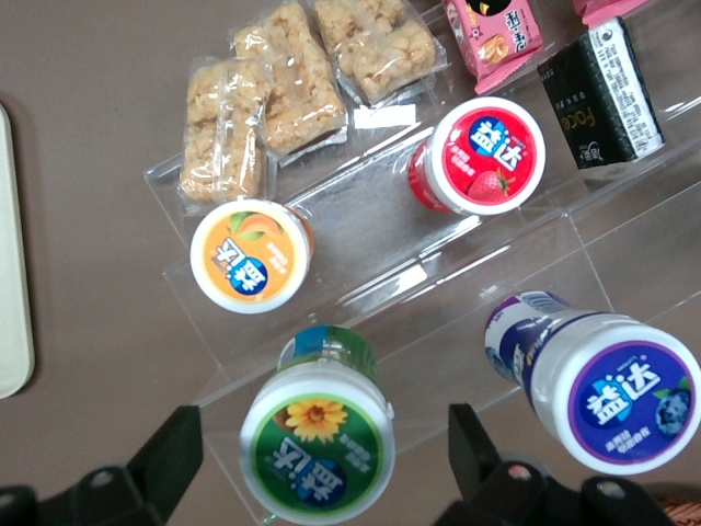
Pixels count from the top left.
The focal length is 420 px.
Would a gripper moving from the blue-lidded bottle near (608, 378) to the green gum need to go leftward in the frame? Answer: Yes.
Scanning the image left to right, which of the blue-lidded bottle near (608, 378) or the green gum would the arm reach last? Answer: The blue-lidded bottle.
